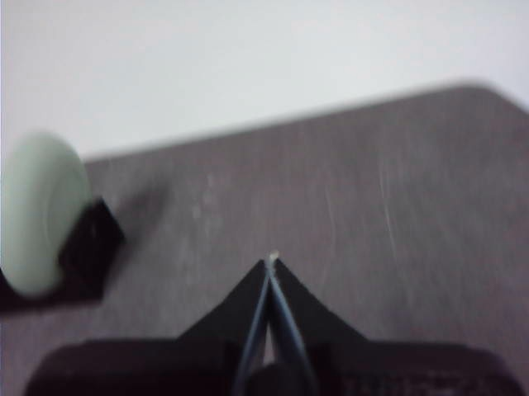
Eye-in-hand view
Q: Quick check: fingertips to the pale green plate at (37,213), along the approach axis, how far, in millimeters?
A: Something like 218 millimeters.
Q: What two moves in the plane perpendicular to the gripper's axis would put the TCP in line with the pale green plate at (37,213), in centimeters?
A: The sideways and vertical offset from the gripper's axis to the pale green plate at (37,213) is 22.6 centimeters to the left and 7.4 centimeters down.
